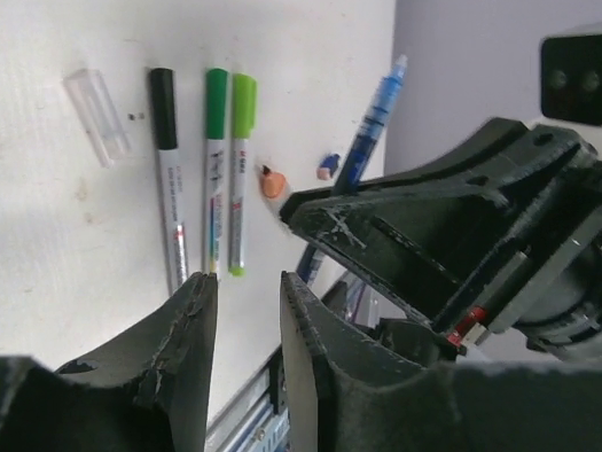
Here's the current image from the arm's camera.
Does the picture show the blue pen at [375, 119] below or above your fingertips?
above
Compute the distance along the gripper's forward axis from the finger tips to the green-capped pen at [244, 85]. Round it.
18 cm
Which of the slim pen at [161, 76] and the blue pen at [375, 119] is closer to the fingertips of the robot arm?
the blue pen
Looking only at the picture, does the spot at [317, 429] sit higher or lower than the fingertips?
lower
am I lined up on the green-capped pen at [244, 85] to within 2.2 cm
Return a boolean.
false
